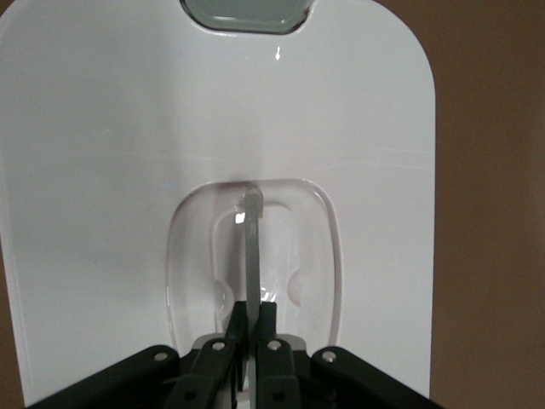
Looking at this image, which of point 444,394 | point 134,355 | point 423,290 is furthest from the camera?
point 444,394

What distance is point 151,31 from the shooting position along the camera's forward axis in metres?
0.160

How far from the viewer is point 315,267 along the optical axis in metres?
0.189

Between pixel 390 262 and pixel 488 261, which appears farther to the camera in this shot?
pixel 488 261

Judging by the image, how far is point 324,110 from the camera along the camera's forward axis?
7.18 inches

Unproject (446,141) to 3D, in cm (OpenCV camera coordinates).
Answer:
(20.7, -8.1, 39.6)

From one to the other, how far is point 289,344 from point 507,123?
0.449 metres

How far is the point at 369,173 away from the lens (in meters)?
0.189

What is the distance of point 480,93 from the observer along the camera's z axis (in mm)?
407

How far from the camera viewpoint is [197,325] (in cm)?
17.7

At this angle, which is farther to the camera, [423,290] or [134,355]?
[423,290]

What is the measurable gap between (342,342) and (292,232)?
7.5 centimetres

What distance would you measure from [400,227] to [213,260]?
111mm

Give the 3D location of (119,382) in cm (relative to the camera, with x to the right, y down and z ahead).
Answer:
(-4.6, 5.2, 9.7)

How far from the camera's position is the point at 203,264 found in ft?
0.567

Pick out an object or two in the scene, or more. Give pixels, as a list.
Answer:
- thin clear handle (252,247)

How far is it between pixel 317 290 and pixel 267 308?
0.047 m

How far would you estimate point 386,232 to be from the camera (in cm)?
19.5
